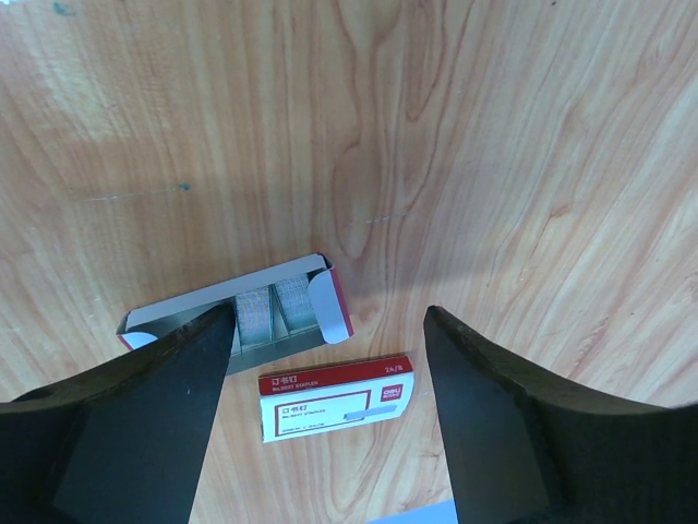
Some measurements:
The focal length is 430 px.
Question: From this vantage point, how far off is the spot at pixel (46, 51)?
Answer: The spot at pixel (46, 51) sits about 89 mm away.

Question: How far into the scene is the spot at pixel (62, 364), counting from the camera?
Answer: Somewhere near 148 mm.

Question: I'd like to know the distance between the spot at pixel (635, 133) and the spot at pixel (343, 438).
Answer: Just about 200 mm.

